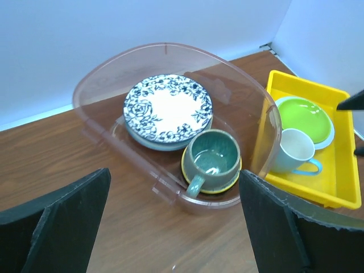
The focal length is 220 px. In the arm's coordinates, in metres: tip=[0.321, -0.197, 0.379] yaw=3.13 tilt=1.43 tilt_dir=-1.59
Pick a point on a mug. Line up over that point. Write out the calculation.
Mug: pixel (213, 156)
Going straight down, the gripper lands at: (167, 248)
Gap right in the image ≈ 0.085 m
Gap up in the image ≈ 0.156 m
Image right, in the arm's axes = (cos(yaw), sin(yaw)) = (cos(3.13), sin(3.13)) = (-1.000, 0.012)
Image up, in the arm's axes = (-sin(yaw), cos(yaw)) = (-0.012, -1.000)
Move = gap right · image right + gap up · image up = 0.085 · (-1.000, 0.012) + 0.156 · (-0.012, -1.000) = (-0.087, -0.155) m
New position = tip + move = (0.321, -0.197) + (-0.087, -0.155) = (0.234, -0.352) m
Length of the move = √((-0.087)² + (-0.155)²) = 0.178 m
Lined up to begin with (within 0.02 m)? 0.178 ≥ 0.02, so no
